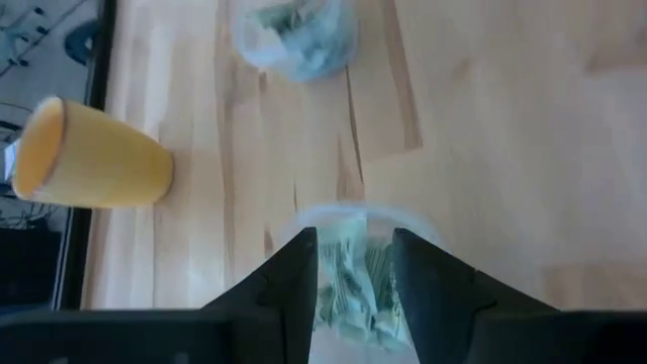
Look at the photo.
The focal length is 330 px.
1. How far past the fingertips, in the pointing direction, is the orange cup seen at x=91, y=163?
Approximately 15.0 centimetres.
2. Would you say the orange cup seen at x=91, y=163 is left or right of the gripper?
Left, no doubt.
